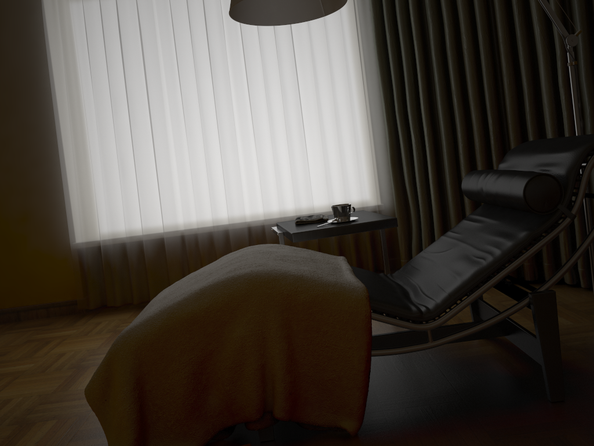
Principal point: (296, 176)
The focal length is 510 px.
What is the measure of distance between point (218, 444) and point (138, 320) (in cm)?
45

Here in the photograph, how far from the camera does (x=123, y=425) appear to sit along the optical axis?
1.50 metres

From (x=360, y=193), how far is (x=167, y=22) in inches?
66.4

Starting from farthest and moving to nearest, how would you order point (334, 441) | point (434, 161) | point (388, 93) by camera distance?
point (388, 93)
point (434, 161)
point (334, 441)

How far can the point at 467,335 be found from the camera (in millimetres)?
1583

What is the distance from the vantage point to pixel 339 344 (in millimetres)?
1536

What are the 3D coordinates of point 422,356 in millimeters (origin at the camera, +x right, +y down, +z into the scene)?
(499, 715, 2036)

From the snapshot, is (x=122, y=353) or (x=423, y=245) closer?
(x=122, y=353)

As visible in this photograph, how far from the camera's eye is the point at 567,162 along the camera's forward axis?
1630 mm

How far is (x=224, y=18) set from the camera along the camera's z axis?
133 inches

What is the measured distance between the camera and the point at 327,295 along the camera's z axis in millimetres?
1554

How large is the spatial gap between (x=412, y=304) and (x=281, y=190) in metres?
1.81

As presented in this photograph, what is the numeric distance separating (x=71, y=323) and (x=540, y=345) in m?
2.76

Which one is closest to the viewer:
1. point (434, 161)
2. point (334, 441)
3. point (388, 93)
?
point (334, 441)

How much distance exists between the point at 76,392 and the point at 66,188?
5.26ft

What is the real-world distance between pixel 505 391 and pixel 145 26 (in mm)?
2885

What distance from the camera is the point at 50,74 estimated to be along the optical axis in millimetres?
3341

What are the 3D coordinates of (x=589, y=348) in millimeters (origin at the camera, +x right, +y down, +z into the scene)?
(1095, 644, 1921)

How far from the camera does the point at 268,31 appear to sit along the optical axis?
3383 millimetres

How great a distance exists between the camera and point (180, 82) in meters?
3.34

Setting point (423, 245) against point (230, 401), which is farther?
point (423, 245)

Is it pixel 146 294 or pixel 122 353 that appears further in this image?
pixel 146 294

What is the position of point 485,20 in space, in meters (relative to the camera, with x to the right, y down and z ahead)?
(1.03, -0.86, 2.82)
